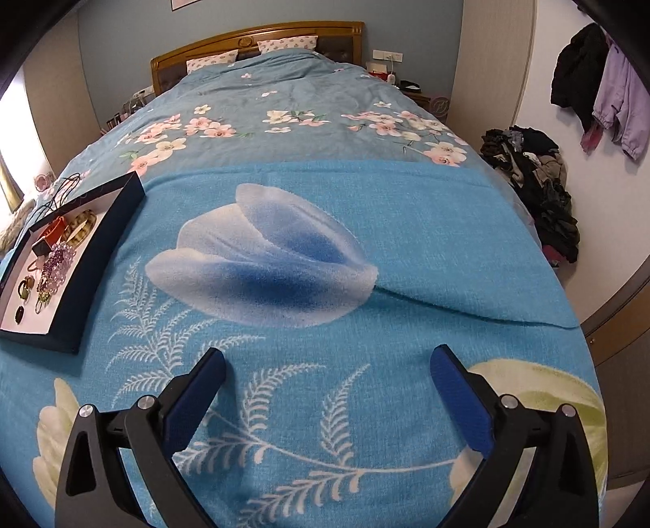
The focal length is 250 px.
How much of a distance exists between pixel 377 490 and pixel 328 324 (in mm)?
83

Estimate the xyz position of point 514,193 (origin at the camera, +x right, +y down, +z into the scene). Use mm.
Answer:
(357, -166, 353)

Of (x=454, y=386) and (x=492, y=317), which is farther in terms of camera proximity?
(x=492, y=317)

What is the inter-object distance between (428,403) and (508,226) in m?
0.166

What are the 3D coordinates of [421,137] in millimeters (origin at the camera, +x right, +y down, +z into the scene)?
(215, -326, 469)

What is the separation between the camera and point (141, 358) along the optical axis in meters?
0.109

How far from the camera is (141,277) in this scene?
14.1 cm

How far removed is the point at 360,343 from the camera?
0.116m

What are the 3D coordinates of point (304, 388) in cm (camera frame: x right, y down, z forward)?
(-1.0, 4.8, 10.5)

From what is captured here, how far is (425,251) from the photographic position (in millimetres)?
148

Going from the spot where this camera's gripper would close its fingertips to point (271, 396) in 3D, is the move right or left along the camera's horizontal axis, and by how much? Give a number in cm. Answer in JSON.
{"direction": "left", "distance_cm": 2.6}

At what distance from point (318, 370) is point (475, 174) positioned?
25.0 cm

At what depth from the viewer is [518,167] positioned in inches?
33.26

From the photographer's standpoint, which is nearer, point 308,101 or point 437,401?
point 437,401

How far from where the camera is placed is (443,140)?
47.6 centimetres

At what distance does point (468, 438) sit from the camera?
6.4 cm

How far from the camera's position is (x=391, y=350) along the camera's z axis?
0.373ft

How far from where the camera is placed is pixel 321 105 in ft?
2.092

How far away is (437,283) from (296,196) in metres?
0.121

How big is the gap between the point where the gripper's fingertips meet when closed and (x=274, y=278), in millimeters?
48

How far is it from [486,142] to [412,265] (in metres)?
1.494

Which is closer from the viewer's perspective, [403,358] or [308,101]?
[403,358]

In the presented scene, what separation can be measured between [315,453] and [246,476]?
0.033 m

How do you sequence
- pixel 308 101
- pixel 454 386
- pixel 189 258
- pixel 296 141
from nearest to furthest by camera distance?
pixel 454 386 < pixel 189 258 < pixel 296 141 < pixel 308 101

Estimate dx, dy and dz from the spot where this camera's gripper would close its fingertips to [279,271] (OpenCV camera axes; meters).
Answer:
(-0.027, -0.042, 0.006)

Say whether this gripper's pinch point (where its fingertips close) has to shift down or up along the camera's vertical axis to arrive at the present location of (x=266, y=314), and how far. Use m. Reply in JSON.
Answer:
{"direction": "up", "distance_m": 0.020}

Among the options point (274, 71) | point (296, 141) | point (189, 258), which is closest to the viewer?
point (189, 258)
